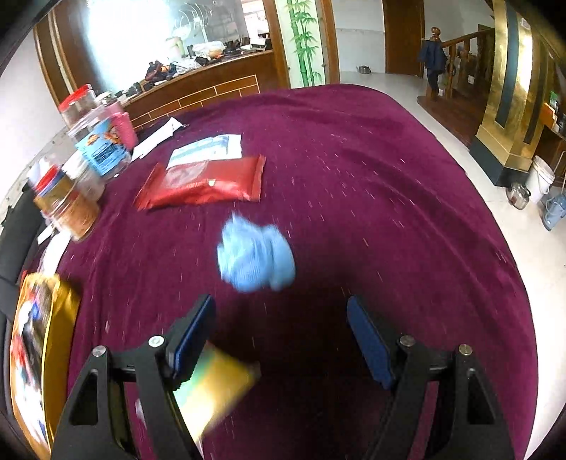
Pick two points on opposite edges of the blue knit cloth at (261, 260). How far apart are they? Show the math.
Physical size: about 6.3 cm
Edges: (217, 247), (295, 270)
Size in the image = sqrt((295 - 217)^2 + (270 - 247)^2) = 81 px
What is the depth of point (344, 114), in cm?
32.2
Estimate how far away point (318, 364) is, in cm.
12.9
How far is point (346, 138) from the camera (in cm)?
27.7
